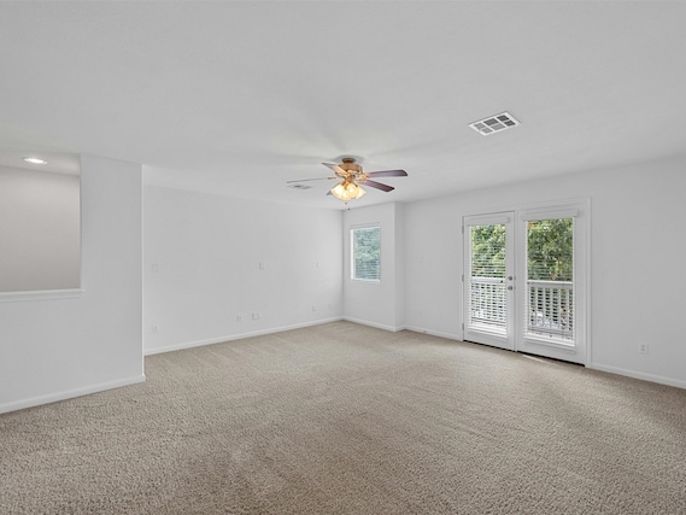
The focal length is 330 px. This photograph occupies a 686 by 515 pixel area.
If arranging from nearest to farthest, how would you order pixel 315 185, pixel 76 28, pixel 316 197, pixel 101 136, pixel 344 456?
pixel 76 28 < pixel 344 456 < pixel 101 136 < pixel 315 185 < pixel 316 197

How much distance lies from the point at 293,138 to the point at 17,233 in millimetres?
3962

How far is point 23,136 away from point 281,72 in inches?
108

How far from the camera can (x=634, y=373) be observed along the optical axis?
144 inches

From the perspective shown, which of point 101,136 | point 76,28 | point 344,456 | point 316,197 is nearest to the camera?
point 76,28

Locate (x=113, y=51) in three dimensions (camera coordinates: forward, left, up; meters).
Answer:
(1.81, 1.20, 1.09)

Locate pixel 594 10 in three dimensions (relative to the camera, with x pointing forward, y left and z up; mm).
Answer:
(1411, -1123, 1099)

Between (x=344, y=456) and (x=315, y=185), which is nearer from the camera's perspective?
(x=344, y=456)

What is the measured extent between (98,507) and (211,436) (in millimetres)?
810

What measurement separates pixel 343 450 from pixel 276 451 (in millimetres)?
483

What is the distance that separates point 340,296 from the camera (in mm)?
7383

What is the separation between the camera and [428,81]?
6.62 feet

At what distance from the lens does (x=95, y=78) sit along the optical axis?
6.87ft

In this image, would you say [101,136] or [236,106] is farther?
[101,136]

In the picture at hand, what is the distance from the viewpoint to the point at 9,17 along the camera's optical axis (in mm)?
1586

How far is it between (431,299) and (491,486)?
13.3 feet

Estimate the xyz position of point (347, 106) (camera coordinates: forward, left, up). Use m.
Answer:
(2.37, -0.04, 1.08)

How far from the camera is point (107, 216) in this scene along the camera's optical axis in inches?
148

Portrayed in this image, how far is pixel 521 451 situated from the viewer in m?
2.32

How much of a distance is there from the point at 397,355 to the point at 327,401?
1729 mm

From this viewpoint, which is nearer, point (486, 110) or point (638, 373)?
point (486, 110)

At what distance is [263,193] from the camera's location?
5.52 m

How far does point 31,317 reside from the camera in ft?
11.1
